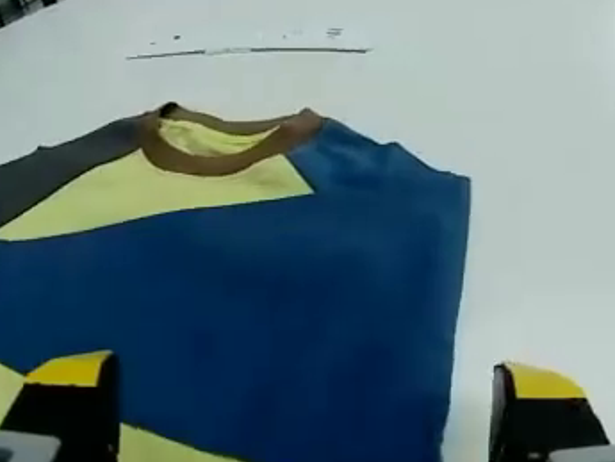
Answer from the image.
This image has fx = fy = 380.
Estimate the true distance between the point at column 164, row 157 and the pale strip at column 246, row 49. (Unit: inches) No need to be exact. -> 7 in.
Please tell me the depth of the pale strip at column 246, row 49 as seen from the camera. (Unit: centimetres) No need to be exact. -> 35 cm.
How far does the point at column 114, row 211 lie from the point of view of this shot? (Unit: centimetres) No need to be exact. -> 22 cm.
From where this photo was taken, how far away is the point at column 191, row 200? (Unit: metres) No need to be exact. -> 0.22 m.
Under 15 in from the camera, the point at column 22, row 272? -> Yes.
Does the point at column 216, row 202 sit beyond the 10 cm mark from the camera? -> Yes.
